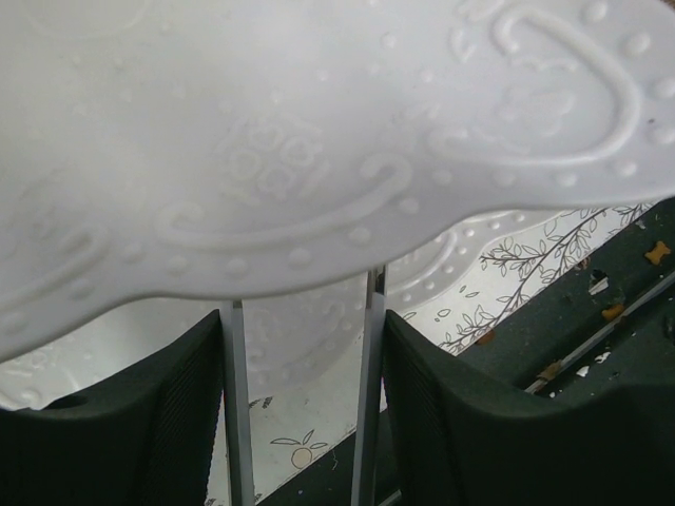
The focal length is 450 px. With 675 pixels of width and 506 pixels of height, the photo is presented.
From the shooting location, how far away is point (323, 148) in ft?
0.212

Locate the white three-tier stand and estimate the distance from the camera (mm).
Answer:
[285, 138], 65 mm

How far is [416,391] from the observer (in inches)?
3.55

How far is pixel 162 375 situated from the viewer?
0.282 ft

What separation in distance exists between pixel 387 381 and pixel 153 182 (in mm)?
84

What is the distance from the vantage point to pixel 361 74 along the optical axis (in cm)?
6.8

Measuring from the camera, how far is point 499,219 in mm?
185

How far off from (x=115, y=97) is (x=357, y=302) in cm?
12.8

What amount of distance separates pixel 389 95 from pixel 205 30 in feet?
0.100

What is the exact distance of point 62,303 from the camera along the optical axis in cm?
5.6

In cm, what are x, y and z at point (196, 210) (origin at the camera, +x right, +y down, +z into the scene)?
(-1.9, -0.6, 5.9)

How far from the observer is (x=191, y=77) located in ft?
0.222

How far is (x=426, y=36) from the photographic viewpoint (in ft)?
0.226

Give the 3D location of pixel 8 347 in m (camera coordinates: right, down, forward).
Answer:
(-0.042, 0.012, 0.055)

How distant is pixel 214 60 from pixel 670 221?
0.738 ft

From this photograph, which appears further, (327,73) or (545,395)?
(545,395)

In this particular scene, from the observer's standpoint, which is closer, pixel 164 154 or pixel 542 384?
pixel 164 154
